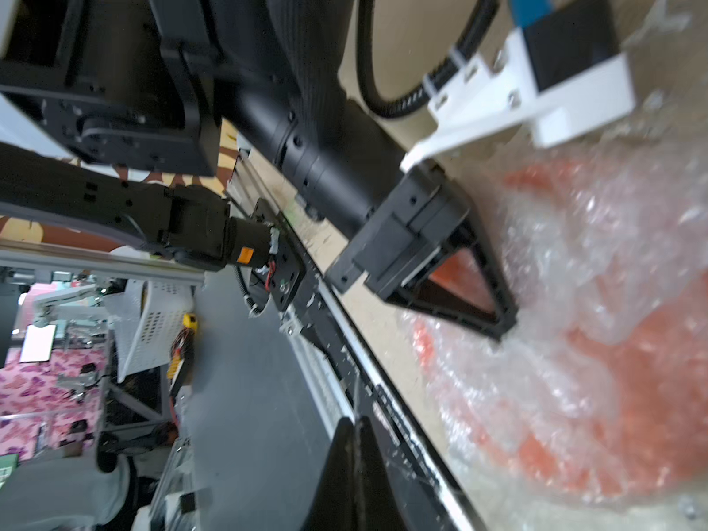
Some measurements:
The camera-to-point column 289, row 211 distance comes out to 42.9 cm.
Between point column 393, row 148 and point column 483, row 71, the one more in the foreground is point column 483, row 71.
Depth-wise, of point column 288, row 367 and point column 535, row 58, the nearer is point column 535, row 58.
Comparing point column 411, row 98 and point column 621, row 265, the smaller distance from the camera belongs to point column 621, row 265.
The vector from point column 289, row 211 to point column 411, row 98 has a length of 30.6 cm.
